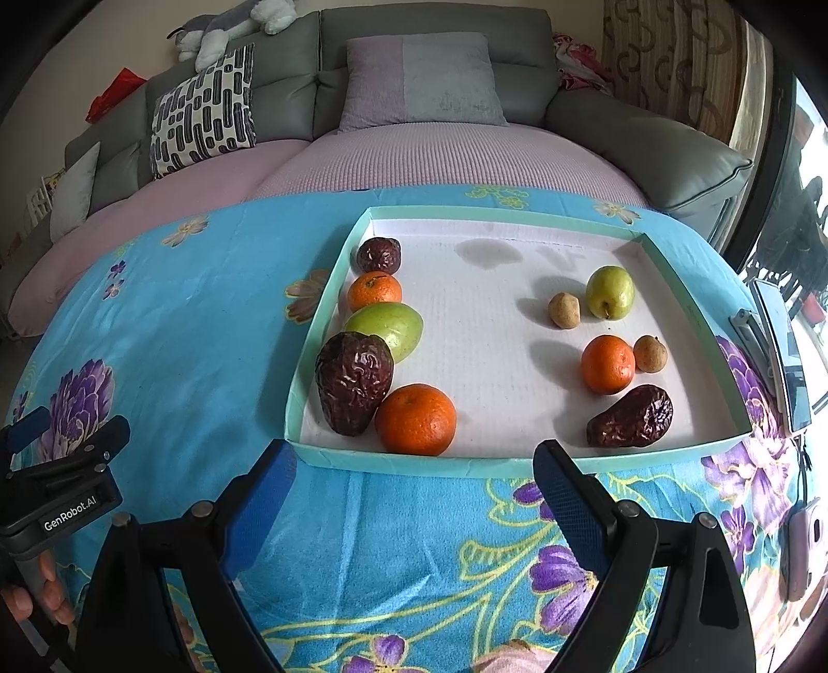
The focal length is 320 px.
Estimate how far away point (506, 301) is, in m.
0.227
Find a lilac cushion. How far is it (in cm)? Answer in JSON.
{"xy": [383, 87], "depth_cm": 55.3}
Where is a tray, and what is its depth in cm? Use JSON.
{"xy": [481, 274], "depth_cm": 24.7}
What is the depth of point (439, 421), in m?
0.140
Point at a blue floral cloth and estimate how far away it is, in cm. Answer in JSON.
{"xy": [179, 335], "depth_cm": 22.6}
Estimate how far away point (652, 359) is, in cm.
16.5
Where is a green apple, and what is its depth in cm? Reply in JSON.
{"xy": [392, 321], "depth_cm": 17.6}
